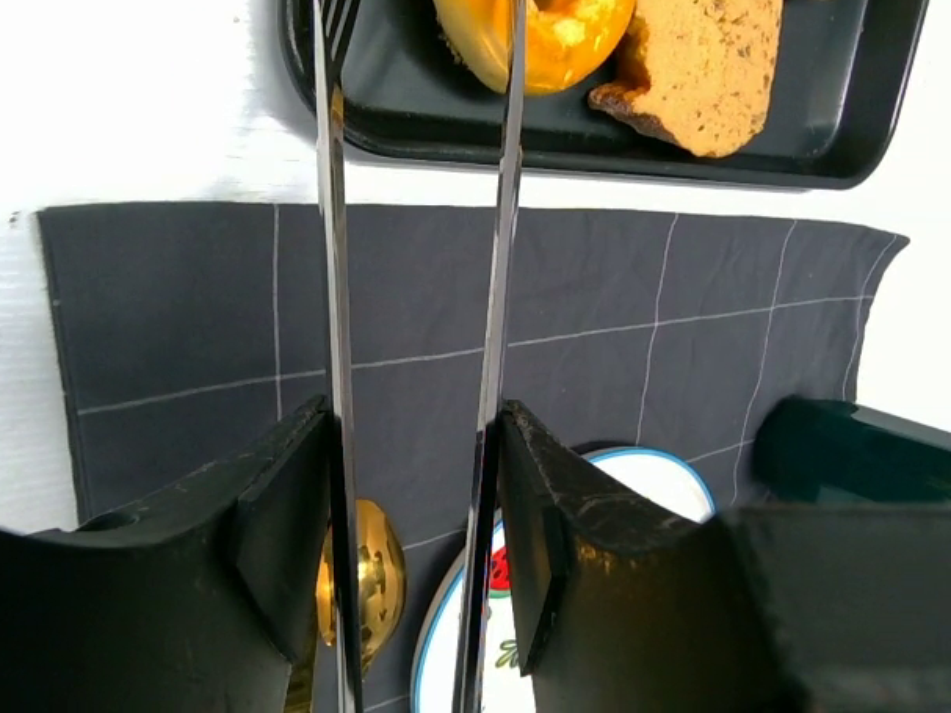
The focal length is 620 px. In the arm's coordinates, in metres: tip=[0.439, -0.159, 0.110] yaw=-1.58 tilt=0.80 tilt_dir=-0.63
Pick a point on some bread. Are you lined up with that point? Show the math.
Bread: at (591, 32)
Spot straight below the gripper: (297, 334)
Offset right in the image ≈ 0.097 m
Offset up in the image ≈ 0.104 m
Image right, in the arm's axes = (cos(yaw), sin(yaw)) = (cos(-1.58), sin(-1.58)) = (-0.009, -1.000)
Image up, in the arm's axes = (-sin(yaw), cos(yaw)) = (1.000, -0.009)
Move = offset right * image right + offset up * image up = 0.097 * (-0.009, -1.000) + 0.104 * (1.000, -0.009) = (0.103, -0.098) m
New position = tip + move = (0.439, -0.159) + (0.103, -0.098) = (0.542, -0.257) m
Distance to move = sqrt(0.103^2 + (-0.098)^2) = 0.142 m
Lined up (within 0.02 m)? 0.142 >= 0.02, so no
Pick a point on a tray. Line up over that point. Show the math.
Tray: at (419, 124)
Spot straight below the gripper: (297, 334)
Offset right in the image ≈ 0.047 m
Offset up in the image ≈ 0.073 m
Image right, in the arm's axes = (cos(yaw), sin(yaw)) = (cos(-1.58), sin(-1.58)) = (-0.009, -1.000)
Image up, in the arm's axes = (-sin(yaw), cos(yaw)) = (1.000, -0.009)
Move = offset right * image right + offset up * image up = 0.047 * (-0.009, -1.000) + 0.073 * (1.000, -0.009) = (0.073, -0.048) m
New position = tip + move = (0.439, -0.159) + (0.073, -0.048) = (0.512, -0.207) m
Distance to move = sqrt(0.073^2 + (-0.048)^2) = 0.087 m
Lined up before the move (within 0.02 m)? 0.087 >= 0.02, so no
